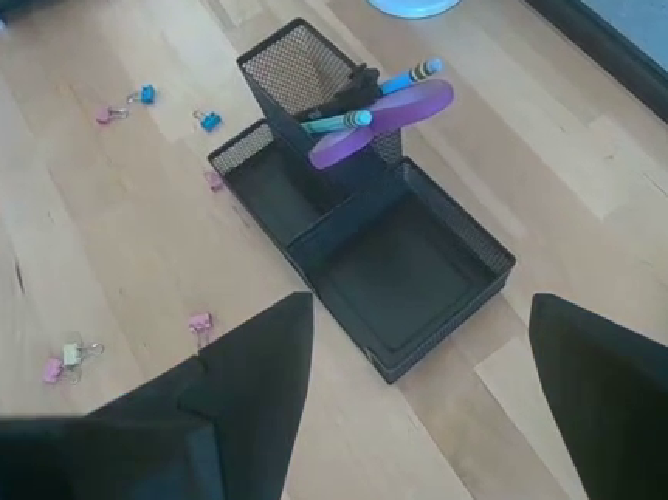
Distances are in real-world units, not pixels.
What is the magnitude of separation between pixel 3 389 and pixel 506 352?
0.348m

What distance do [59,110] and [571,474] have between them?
1.637ft

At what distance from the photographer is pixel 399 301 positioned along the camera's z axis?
34.8 cm

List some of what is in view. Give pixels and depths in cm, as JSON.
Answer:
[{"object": "purple-handled scissors", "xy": [382, 123], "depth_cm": 25.1}]

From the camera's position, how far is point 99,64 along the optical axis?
1.579 feet

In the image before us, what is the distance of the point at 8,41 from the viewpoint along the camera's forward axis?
0.512m

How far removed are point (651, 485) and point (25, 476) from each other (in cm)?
7.2

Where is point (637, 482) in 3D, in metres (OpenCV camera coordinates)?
(0.043, 0.033, 0.068)

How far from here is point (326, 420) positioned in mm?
329

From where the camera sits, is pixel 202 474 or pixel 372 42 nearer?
pixel 202 474

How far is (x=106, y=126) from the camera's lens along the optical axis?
45.2 cm

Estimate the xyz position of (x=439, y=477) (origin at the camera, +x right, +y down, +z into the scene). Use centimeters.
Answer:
(6.5, 14.0, 30.5)

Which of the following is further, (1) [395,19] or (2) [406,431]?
(1) [395,19]

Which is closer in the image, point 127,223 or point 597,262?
point 597,262

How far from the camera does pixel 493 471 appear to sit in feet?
0.986

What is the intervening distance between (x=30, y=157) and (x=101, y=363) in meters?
0.204

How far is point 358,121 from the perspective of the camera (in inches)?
9.49

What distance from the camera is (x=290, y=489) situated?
0.317 metres
